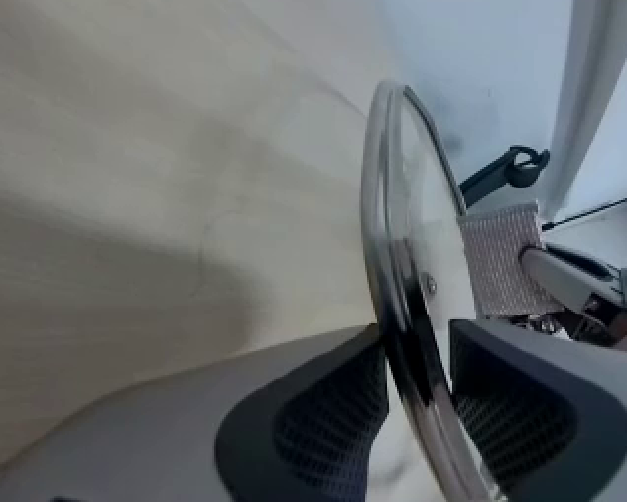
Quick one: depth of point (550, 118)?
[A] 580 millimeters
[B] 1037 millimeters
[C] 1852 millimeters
[B]
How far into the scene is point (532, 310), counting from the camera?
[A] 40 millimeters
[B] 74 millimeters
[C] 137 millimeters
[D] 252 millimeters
[D]
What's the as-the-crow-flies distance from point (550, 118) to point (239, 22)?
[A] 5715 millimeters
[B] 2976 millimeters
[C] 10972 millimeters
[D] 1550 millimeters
[D]
